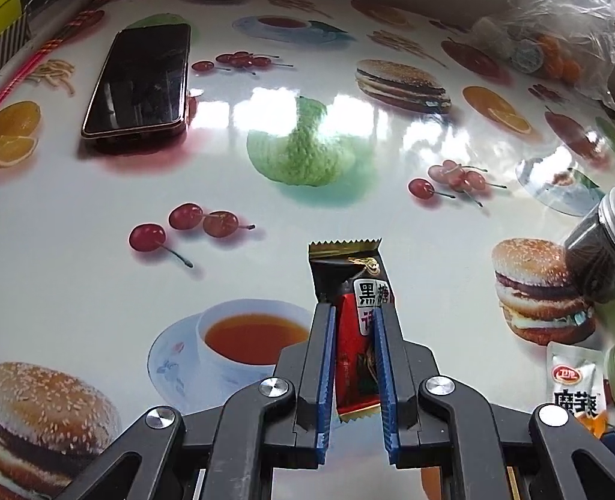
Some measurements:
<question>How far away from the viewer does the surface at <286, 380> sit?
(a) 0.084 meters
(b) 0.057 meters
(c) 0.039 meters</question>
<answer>a</answer>
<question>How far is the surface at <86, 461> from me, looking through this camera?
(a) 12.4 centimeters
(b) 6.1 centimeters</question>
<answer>a</answer>
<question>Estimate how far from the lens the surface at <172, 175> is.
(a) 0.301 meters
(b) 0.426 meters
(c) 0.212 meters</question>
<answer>c</answer>
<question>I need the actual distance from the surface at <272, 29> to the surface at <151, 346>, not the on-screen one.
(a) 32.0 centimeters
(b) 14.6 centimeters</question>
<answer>a</answer>
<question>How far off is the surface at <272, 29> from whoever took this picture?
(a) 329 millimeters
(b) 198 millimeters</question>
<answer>a</answer>
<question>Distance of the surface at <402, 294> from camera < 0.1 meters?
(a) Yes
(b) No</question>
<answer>b</answer>
